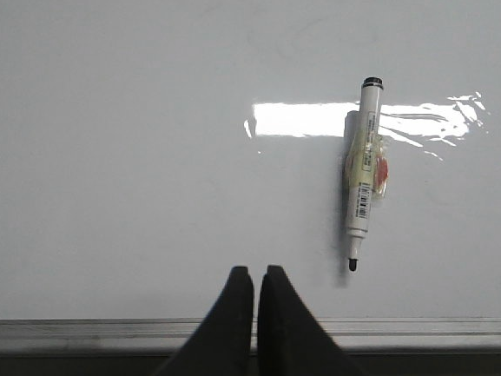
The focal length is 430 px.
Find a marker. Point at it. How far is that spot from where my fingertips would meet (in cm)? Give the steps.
Where the fingertips would meet: pixel (257, 297), depth ≈ 11.6 cm
Marker: pixel (360, 161), depth ≈ 28.4 cm
Ahead = object depth − fingertip depth = 28.4 − 11.6 = 16.8 cm
Right of the fingertips ≈ 6.8 cm
Down from the fingertips ≈ -4.2 cm
Straight-line distance = √(ahead² + right² + down²) = √(16.8² + 6.8² + (-4.2)²) = 18.6 cm
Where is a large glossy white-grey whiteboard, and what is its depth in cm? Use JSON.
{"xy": [137, 179], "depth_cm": 29.5}
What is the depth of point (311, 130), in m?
0.315
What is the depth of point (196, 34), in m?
0.329
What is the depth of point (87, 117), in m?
0.305
